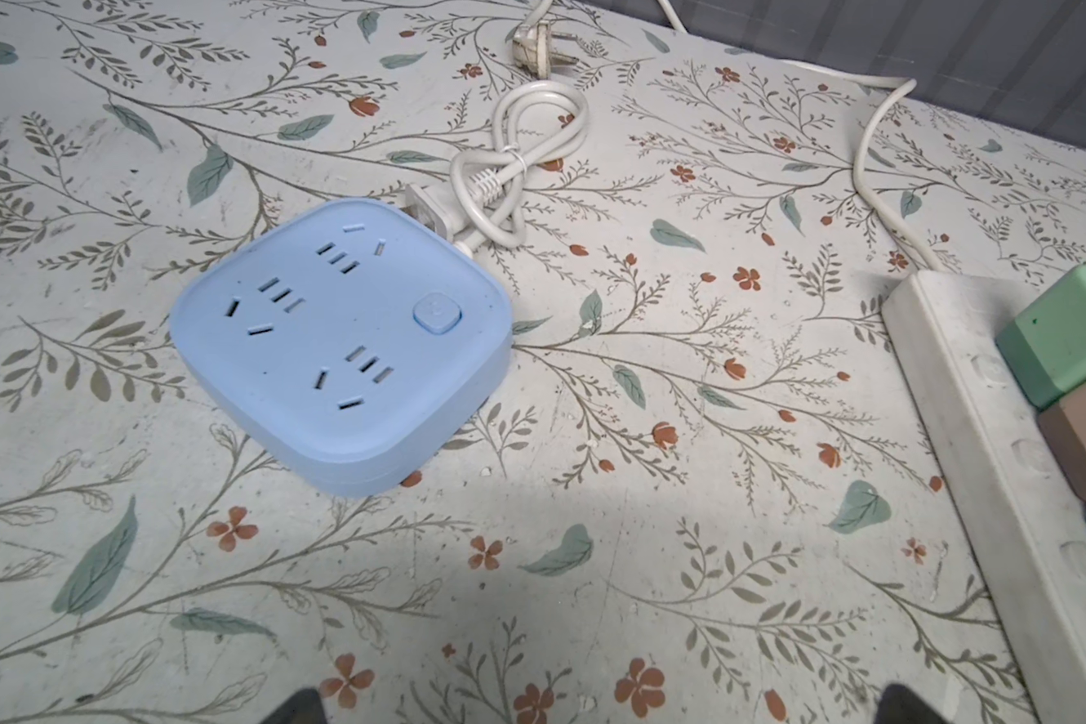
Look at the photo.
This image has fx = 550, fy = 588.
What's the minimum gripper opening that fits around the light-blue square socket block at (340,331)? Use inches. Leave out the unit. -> 4.0
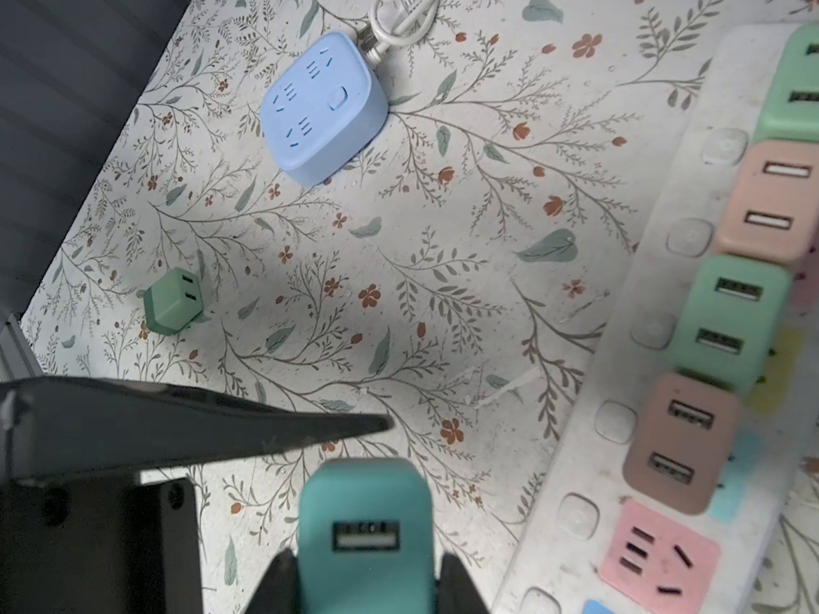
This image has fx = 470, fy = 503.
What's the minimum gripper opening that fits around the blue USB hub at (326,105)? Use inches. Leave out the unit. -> 3.8
